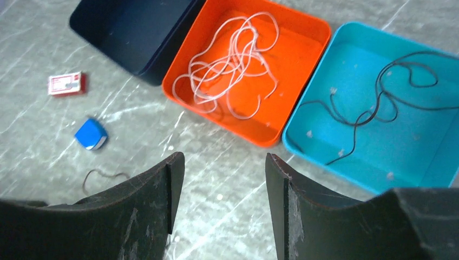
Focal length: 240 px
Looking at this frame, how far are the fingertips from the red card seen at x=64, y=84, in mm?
Approx. 428 mm

